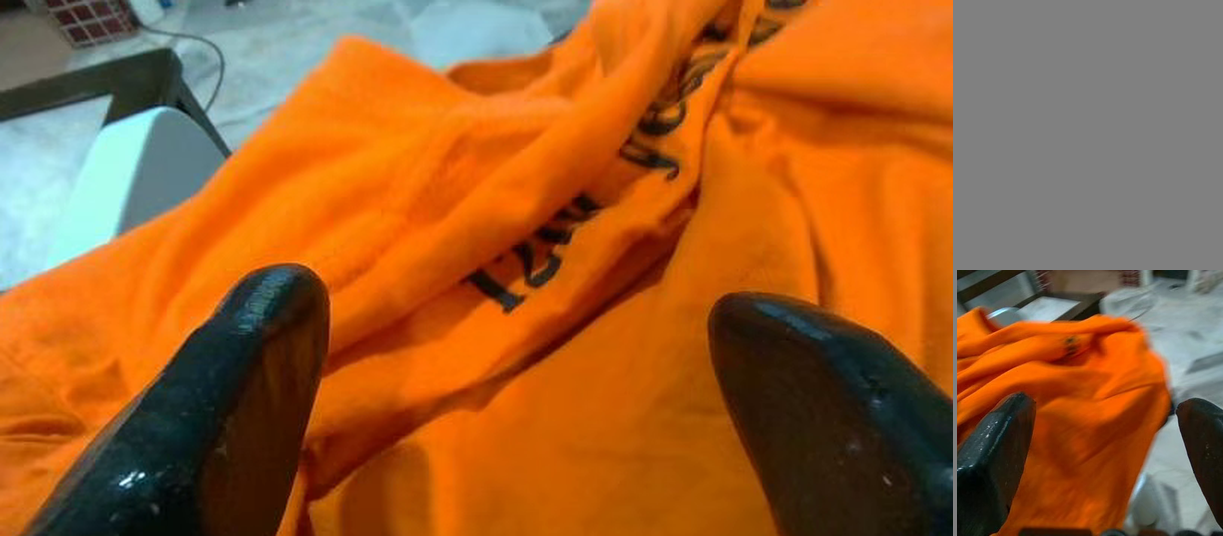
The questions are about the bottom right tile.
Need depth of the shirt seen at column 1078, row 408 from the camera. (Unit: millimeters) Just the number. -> 164
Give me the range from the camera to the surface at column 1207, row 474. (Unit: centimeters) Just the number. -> 7.8
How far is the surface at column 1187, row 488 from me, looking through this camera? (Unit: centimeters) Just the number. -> 75.3
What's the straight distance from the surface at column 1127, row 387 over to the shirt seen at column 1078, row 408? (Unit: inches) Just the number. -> 1.9
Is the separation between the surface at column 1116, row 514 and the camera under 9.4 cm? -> no
